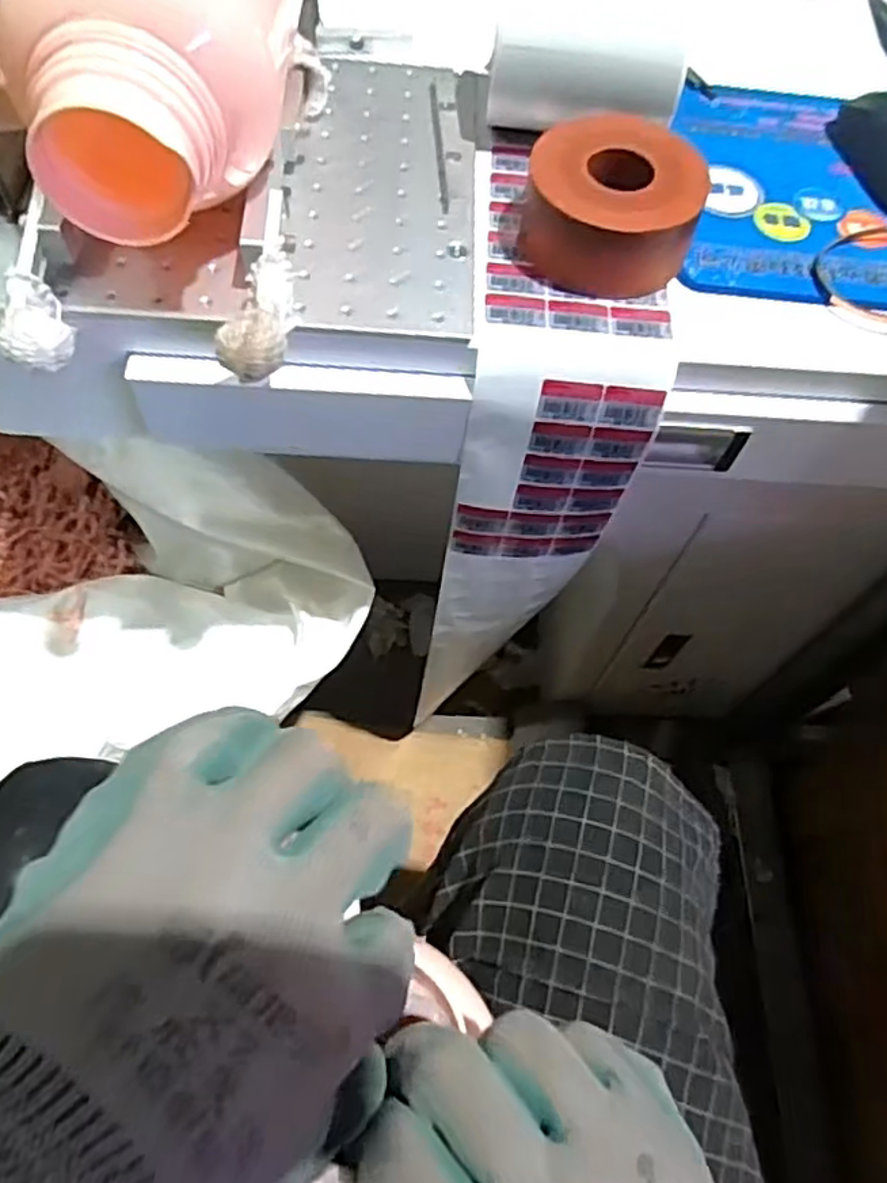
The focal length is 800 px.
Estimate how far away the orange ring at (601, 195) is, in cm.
45.6
